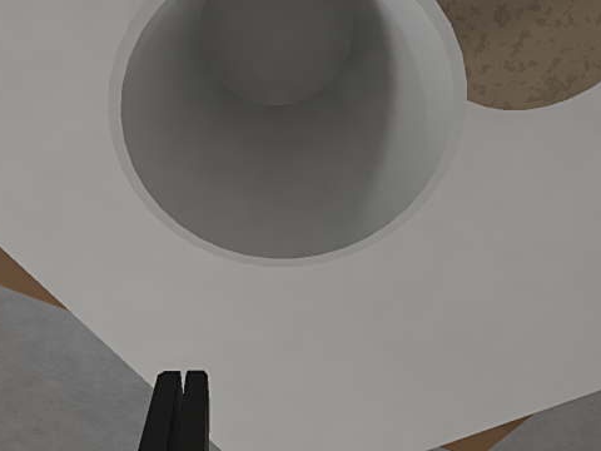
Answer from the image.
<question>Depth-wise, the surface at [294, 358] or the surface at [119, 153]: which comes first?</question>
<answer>The surface at [119, 153]</answer>
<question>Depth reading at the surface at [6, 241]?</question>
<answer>25.1 centimeters</answer>
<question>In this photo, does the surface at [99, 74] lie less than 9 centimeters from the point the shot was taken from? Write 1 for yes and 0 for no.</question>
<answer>0</answer>
